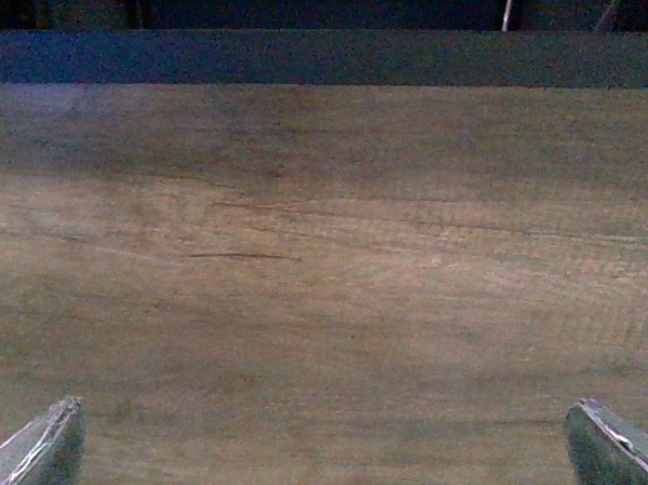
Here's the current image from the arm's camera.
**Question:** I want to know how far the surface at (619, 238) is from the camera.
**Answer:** Estimated at 39.8cm.

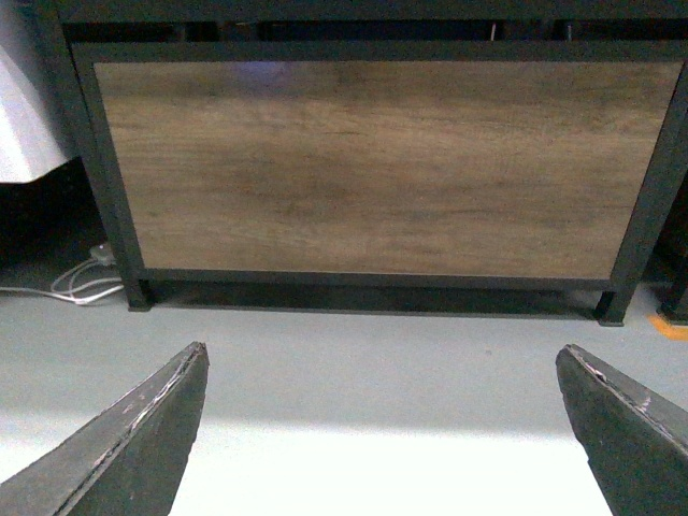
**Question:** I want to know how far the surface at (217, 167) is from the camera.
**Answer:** Estimated at 74.2cm.

